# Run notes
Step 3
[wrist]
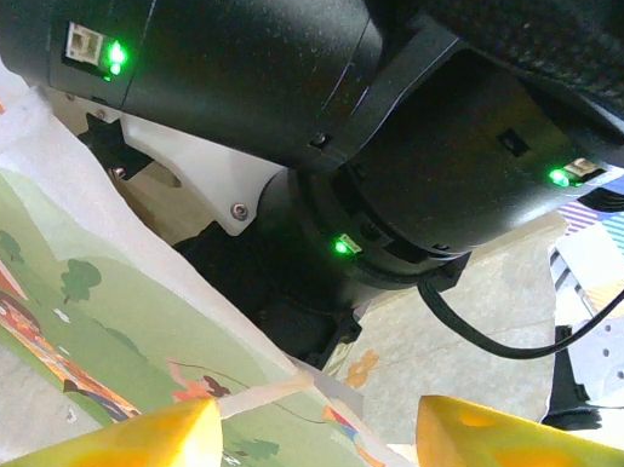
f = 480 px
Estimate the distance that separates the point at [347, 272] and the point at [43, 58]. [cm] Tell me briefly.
Close to 9.5 centimeters.
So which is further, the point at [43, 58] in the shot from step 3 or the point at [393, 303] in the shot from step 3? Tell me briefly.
My answer is the point at [393, 303] in the shot from step 3.
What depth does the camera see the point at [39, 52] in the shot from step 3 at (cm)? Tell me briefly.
It's roughly 7.0 centimeters from the lens.
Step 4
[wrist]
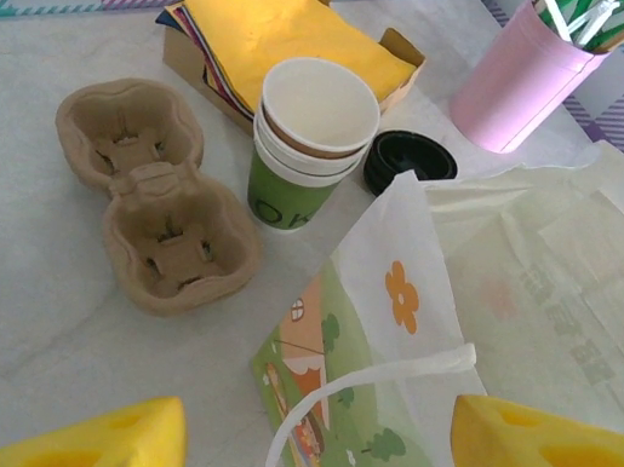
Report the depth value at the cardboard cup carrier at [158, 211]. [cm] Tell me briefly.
It's 37.5 centimeters away.
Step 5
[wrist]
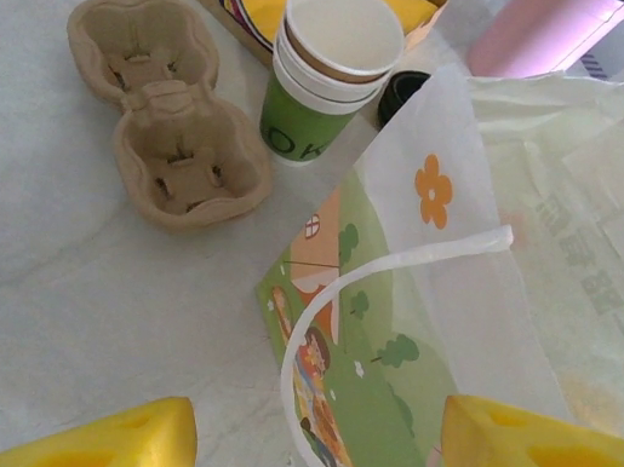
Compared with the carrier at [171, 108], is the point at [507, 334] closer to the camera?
yes
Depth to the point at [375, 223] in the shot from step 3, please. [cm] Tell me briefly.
Maybe 12.5 centimeters.
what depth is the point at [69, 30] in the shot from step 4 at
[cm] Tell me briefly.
Estimated at 49.5 centimeters.
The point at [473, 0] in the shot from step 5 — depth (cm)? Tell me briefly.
I'd say 64.6 centimeters.
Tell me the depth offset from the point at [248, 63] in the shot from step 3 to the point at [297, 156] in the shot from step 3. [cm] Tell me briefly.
2.0 centimeters farther.
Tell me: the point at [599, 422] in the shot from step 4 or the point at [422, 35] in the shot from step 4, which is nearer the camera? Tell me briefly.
That would be the point at [599, 422] in the shot from step 4.
